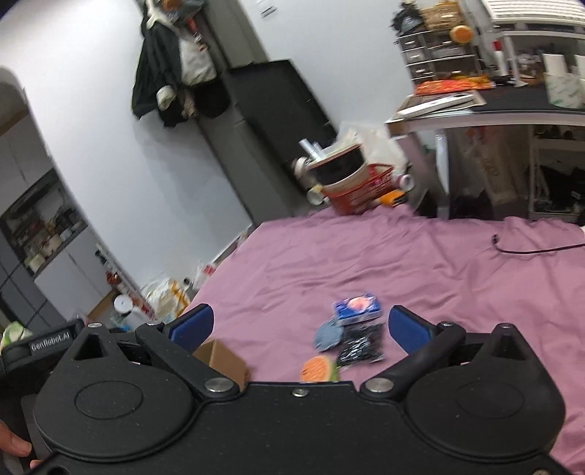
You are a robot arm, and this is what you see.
Find the distance between the black crinkled pouch at pixel 360,347 and the camera.
(A) 357 mm
(B) 758 mm
A
How much extra depth does the blue packet at pixel 357,309 have over the orange round toy at pixel 318,369?
(A) 381 mm
(B) 213 mm
(C) 66 mm
(D) 119 mm
C
I'd like to know the distance between the blue packet at pixel 357,309 and the black crinkled pouch at pixel 360,347.
(A) 116 mm
(B) 43 mm
(C) 26 mm
(D) 71 mm
D
what is distance of the spot at pixel 225,21 to the camera
(A) 2010 mm
(B) 211 mm
(C) 448 mm
(D) 948 mm
D
Quick sanity check: the spot at pixel 375,81 more than 400 mm out from the camera?
(A) Yes
(B) No
A
hey which is further back, the spot at pixel 391,51 or the spot at pixel 274,199
(A) the spot at pixel 391,51
(B) the spot at pixel 274,199
B
